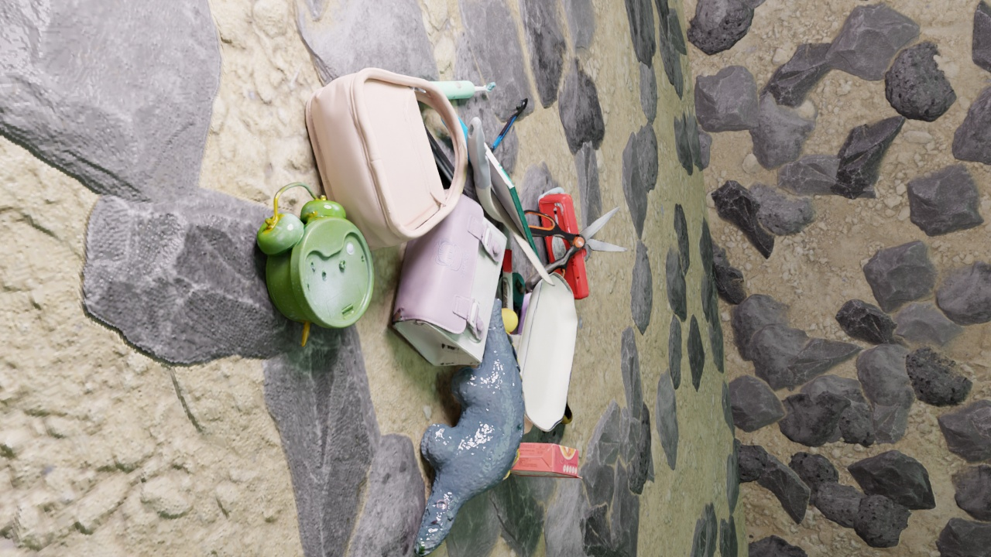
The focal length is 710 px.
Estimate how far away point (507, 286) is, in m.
1.141
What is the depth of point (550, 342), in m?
1.161
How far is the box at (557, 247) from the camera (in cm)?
134.5
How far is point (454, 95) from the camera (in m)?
1.019
